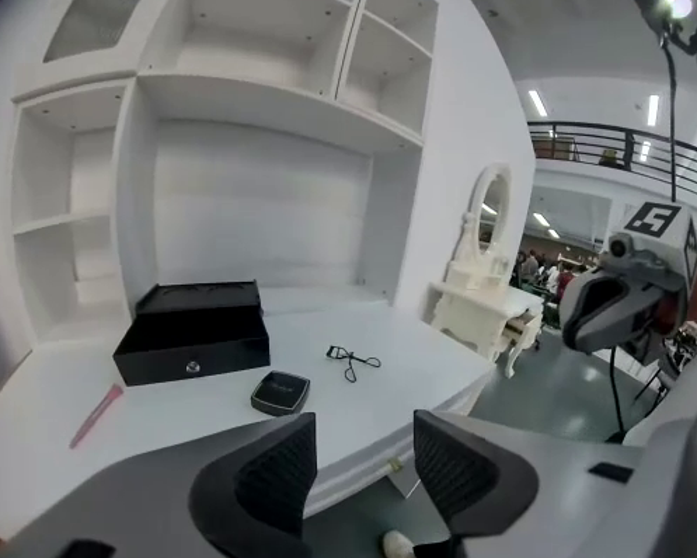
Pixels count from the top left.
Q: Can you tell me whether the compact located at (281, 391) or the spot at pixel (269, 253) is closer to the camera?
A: the compact located at (281, 391)
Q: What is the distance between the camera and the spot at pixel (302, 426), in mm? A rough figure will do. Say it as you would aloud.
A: seventy-nine millimetres
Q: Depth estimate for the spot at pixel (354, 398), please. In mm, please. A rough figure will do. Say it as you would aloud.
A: two hundred seventy-two millimetres
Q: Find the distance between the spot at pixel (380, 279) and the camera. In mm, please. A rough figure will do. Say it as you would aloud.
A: seven hundred thirty millimetres
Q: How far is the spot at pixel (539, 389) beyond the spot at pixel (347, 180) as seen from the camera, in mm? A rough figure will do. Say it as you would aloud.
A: five hundred thirty-one millimetres
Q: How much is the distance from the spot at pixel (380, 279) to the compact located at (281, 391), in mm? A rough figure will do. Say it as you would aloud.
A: five hundred forty-four millimetres
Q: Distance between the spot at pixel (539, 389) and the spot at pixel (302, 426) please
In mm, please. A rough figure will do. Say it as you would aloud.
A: two thousand two hundred fifty millimetres
